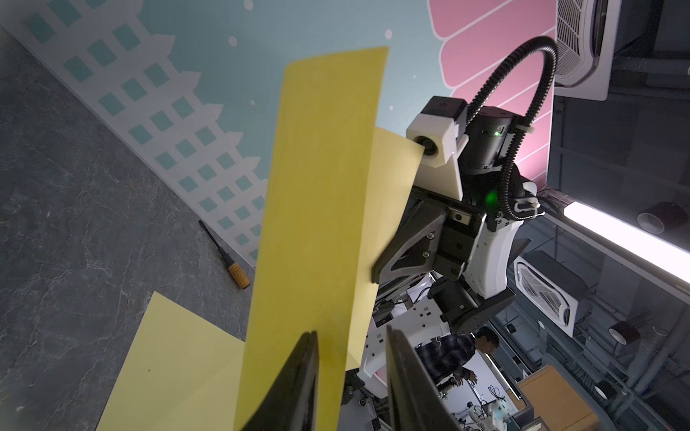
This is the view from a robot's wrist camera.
Prompt: Distance, please: fingertips to the yellow sheet at column 178, row 379.
1) 49.1 in
2) 6.8 in
3) 25.3 in
4) 13.1 in
Response: 4)

